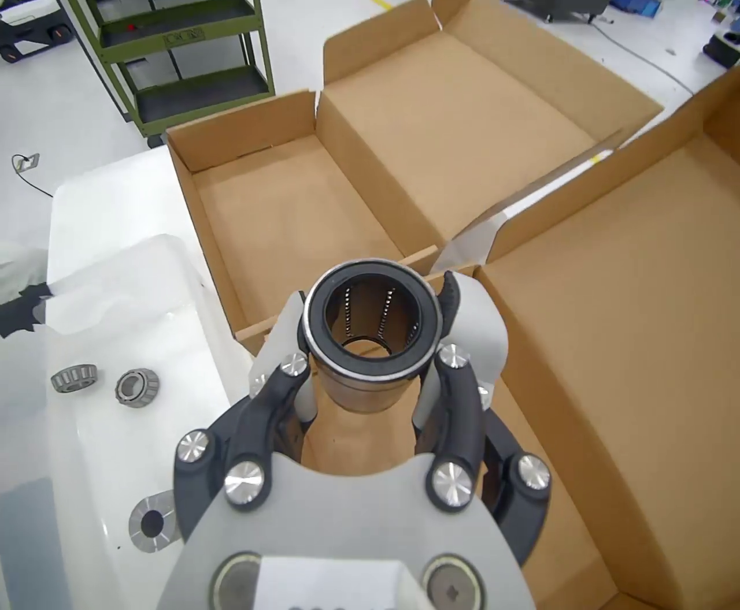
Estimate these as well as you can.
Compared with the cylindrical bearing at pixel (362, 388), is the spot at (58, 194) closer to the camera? no
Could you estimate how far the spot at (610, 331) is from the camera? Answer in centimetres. around 19.5 centimetres
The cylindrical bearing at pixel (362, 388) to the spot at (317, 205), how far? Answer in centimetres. around 31.9 centimetres
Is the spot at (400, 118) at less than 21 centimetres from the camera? no
